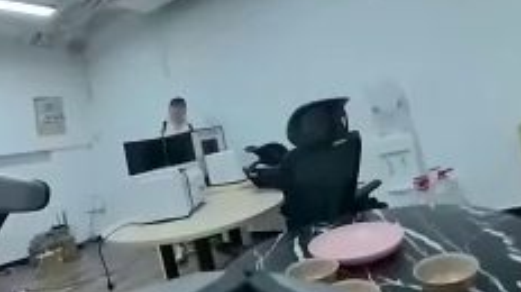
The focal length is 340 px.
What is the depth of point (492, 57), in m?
2.232
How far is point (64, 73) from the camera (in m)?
4.921
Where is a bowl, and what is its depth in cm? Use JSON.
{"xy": [445, 272], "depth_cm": 54.2}
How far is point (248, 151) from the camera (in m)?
2.002
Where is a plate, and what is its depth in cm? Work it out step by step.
Pixel: (355, 245)
Endpoints: (311, 254), (402, 236)
Size in the image = √((402 - 311)² + (254 - 236)²) = 93 px
True size ≈ 23.8 cm
Distance = focal length × true size / size in the image = 340 × 23.8 / 93 = 87.0 cm
